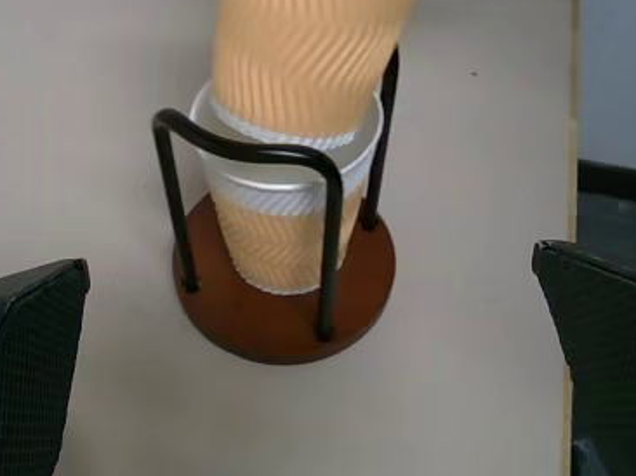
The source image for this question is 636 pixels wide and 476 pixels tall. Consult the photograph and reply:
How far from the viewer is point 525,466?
27.4 centimetres

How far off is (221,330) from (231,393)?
2.5 cm

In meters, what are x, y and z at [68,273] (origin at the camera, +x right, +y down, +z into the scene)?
(-0.035, 0.005, 0.094)

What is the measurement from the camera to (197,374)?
280 millimetres

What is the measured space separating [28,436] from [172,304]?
220 millimetres

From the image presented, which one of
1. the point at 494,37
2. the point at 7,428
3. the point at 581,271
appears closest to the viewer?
the point at 7,428

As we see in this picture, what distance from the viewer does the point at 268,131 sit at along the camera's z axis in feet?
0.728

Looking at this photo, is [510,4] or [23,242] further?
[510,4]

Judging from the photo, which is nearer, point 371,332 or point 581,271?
point 581,271

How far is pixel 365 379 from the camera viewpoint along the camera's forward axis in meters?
0.285

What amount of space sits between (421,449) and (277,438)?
5.5 cm

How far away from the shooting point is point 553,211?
1.111 ft

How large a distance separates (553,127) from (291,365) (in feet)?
0.624

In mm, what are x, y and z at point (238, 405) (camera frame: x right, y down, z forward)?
(-32, 66, 275)

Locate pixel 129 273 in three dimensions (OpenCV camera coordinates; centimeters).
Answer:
(-8.5, 1.6, 30.2)

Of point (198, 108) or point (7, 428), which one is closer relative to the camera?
point (7, 428)

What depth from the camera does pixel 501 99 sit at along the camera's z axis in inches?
14.84

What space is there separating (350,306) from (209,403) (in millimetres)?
70

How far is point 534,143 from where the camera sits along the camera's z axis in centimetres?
36.1

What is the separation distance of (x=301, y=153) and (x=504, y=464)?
150 mm

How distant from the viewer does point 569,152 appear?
359 millimetres

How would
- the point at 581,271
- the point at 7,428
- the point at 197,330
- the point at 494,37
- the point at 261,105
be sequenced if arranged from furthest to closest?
1. the point at 494,37
2. the point at 197,330
3. the point at 261,105
4. the point at 581,271
5. the point at 7,428

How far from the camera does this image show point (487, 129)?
0.365 meters
